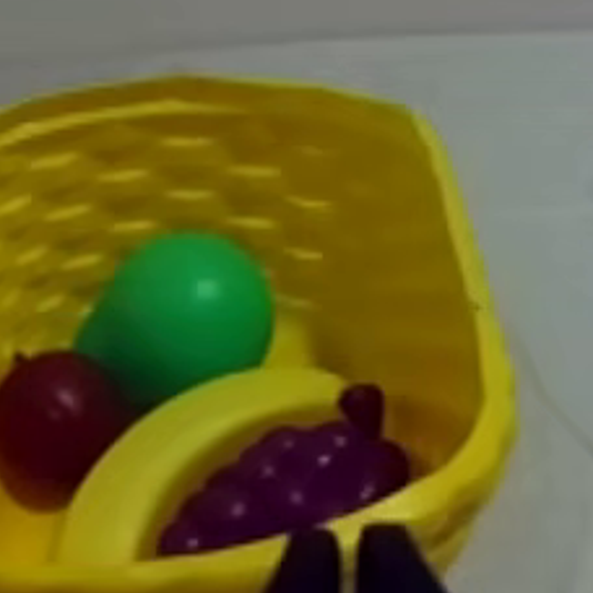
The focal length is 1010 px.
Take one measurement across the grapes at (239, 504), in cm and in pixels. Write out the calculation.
Actual span ~ 8.0 cm
Opposite edges: (159, 545), (380, 435)
Apparent span = sqrt((380 - 159)**2 + (545 - 435)**2) = 247 px
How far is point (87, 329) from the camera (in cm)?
36.5
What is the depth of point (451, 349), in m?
0.301
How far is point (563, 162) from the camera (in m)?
0.530
